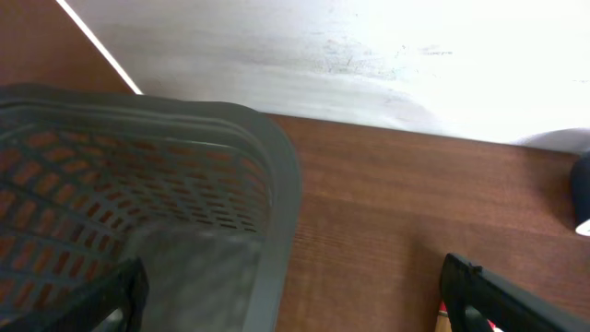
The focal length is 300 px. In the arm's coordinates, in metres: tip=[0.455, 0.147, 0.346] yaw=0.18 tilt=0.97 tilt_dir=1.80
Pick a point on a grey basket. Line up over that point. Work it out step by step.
Grey basket: pixel (157, 179)
Spot straight below the gripper: (315, 319)
Error right in the image ≈ -0.165 m
Error up in the image ≈ 0.130 m
Image right, in the arm's axes = (cos(yaw), sin(yaw)) = (cos(0.18), sin(0.18)) = (0.984, 0.179)
Image up, in the arm's axes = (-sin(yaw), cos(yaw)) = (-0.179, 0.984)
Move = error right × image right + error up × image up = -0.165 × (0.984, 0.179) + 0.130 × (-0.179, 0.984) = (-0.186, 0.098) m
Target = tip + move = (0.455, 0.147) + (-0.186, 0.098) = (0.269, 0.245) m
Length of the move = √((-0.186)² + 0.098²) = 0.210 m
Already lined up (within 0.02 m)? 0.210 ≥ 0.02, so no
